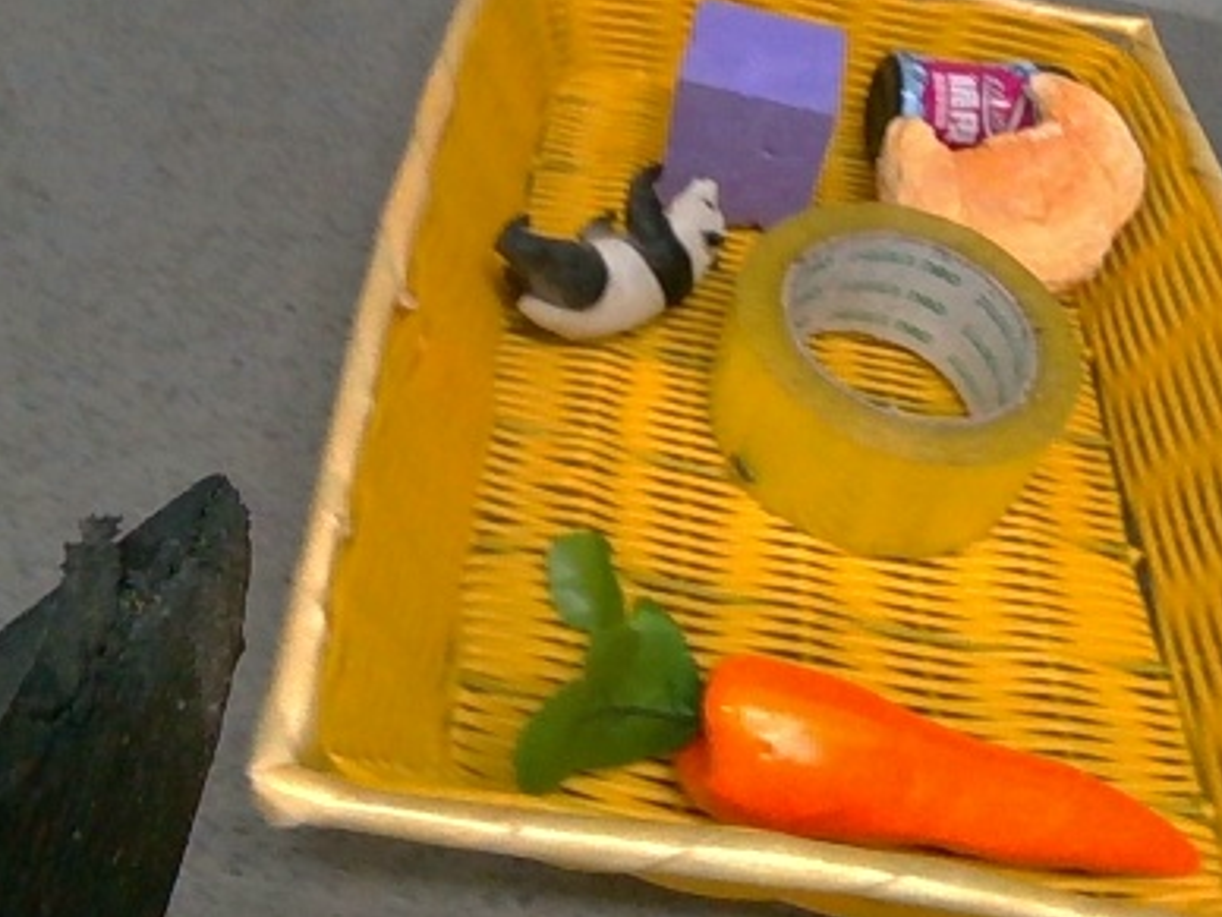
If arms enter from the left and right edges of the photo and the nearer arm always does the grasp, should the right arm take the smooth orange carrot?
yes
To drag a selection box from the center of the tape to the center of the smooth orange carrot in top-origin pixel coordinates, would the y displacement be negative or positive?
positive
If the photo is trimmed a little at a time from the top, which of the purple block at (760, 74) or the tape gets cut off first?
the purple block
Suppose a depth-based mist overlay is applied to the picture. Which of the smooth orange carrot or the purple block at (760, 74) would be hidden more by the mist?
the purple block
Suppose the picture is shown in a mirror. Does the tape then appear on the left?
yes
